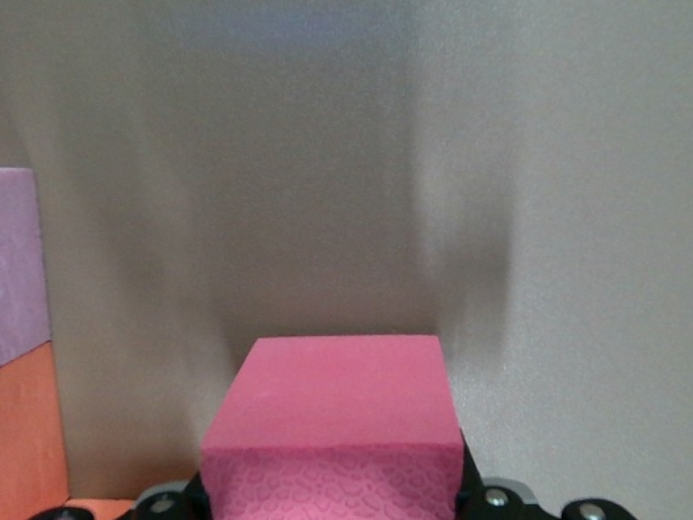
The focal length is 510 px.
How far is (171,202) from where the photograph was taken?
173 millimetres

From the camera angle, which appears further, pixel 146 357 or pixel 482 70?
pixel 146 357

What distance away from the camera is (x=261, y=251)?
0.174m

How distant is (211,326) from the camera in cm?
18.0

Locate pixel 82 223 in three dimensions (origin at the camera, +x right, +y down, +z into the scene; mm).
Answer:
(-89, -12, 177)

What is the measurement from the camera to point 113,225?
0.176 meters

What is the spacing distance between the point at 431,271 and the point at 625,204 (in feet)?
0.222

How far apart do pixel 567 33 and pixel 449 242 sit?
75 millimetres

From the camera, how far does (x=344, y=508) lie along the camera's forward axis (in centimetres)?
11.1

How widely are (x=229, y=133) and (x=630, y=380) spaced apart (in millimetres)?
161

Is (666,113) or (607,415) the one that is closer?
(666,113)

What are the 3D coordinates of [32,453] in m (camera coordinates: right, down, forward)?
(-0.106, 0.065, 0.176)

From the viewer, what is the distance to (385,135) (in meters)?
0.163

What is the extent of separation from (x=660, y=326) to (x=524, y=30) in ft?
0.357

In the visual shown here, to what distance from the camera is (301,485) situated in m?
0.111

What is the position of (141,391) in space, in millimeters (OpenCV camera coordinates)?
(-74, 47, 187)

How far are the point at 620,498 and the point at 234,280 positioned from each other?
0.161 meters

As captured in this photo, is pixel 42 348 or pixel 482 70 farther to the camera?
pixel 42 348

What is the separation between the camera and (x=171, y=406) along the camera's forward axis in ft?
0.613

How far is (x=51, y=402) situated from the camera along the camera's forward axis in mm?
186

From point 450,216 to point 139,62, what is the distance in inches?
4.39
